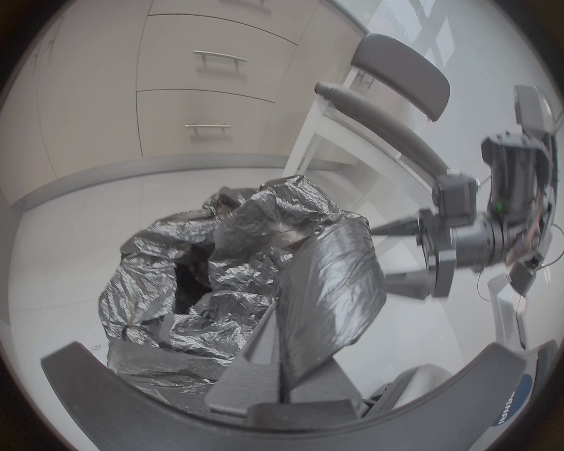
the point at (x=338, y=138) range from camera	10.3 inches
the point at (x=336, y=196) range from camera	34.2 inches
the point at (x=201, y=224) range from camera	5.3 inches
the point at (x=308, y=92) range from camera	18.4 inches
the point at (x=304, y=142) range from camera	11.5 inches
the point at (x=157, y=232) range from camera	4.5 inches
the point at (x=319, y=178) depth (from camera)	36.3 inches
